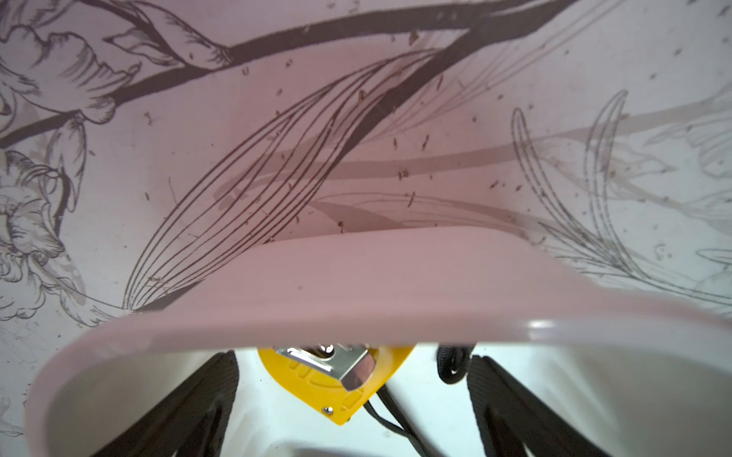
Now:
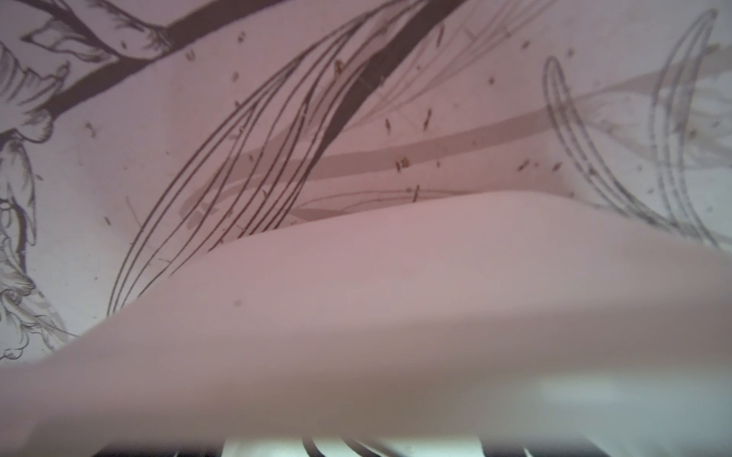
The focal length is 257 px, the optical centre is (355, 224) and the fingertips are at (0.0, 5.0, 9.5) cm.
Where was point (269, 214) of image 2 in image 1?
[291, 203]
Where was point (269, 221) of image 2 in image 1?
[290, 209]
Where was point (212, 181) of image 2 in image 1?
[247, 172]
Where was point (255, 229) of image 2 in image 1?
[277, 215]
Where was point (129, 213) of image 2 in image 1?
[168, 191]
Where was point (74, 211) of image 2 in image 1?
[118, 185]
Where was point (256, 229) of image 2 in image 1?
[278, 215]
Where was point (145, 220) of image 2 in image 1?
[182, 199]
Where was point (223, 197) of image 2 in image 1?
[254, 185]
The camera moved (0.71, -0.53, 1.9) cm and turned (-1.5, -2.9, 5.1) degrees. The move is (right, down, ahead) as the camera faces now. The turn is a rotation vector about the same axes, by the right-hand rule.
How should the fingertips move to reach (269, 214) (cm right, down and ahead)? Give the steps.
Same point in image 1: (291, 203)
Lens distortion: small
Corrected for the turn = (291, 203) rotated by (1.5, 2.9, -5.1) degrees = (303, 202)
Disparity in x = 303 - 269 = 34 px
Pixels from centre = 303 - 355 = -52 px
Depth = (focal length · move right - pixels from centre · move ahead) / disparity = (257 · 0.71 - (-52) · 1.9) / 34 = (182.47 - (-98.8)) / 34 = 281.27 / 34 = 8.3 cm
Right of the camera = (x - centre x) · depth / focal length = (269 - 355) · 8.3 / 257 = -2.8 cm
Down from the camera = (y - centre y) · depth / focal length = (214 - 224) · 8.3 / 257 = -0.3 cm
Offset = (right, down, depth) - fingertips = (-2.8, -0.3, 8.3) - (0.0, 5.0, 9.5) = (-2.8, -5.3, -1.2) cm
Is that point where the fingertips would close? no
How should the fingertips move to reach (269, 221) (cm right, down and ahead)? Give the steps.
Same point in image 1: (290, 209)
Lens distortion: small
Corrected for the turn = (290, 209) rotated by (1.5, 2.9, -5.1) degrees = (302, 208)
Disparity in x = 302 - 269 = 33 px
Pixels from centre = 302 - 355 = -53 px
Depth = (focal length · move right - pixels from centre · move ahead) / disparity = (257 · 0.71 - (-53) · 1.9) / 33 = (182.47 - (-100.7)) / 33 = 283.17 / 33 = 8.6 cm
Right of the camera = (x - centre x) · depth / focal length = (269 - 355) · 8.6 / 257 = -2.9 cm
Down from the camera = (y - centre y) · depth / focal length = (221 - 224) · 8.6 / 257 = -0.1 cm
Offset = (right, down, depth) - fingertips = (-2.9, -0.1, 8.6) - (0.0, 5.0, 9.5) = (-2.9, -5.1, -0.9) cm
Is that point where the fingertips would close? no
